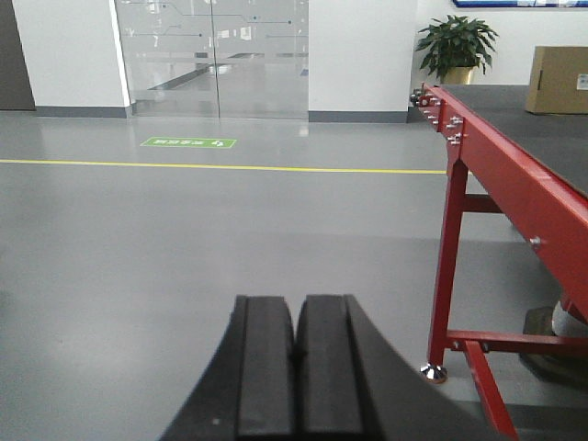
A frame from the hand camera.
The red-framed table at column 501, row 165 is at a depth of 2.8 feet.
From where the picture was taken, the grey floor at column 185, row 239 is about 7.2 feet away.
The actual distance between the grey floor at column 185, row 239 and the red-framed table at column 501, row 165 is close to 5.4 feet.
